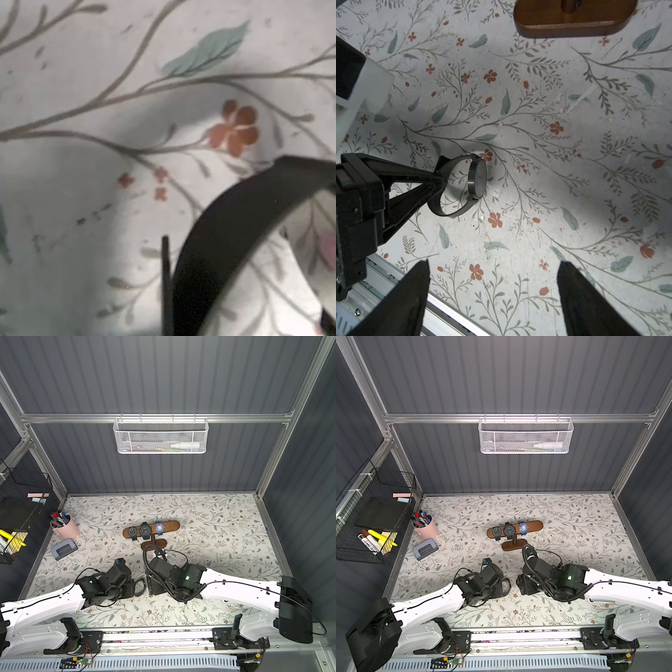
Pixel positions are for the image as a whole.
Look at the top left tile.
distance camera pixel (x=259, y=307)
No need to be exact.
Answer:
~6 in
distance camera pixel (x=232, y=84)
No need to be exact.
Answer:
~5 in
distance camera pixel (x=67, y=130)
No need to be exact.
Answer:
~4 in
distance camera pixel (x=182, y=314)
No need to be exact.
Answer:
~4 in
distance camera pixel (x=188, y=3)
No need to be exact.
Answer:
~5 in
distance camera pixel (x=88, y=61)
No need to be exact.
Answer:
~4 in
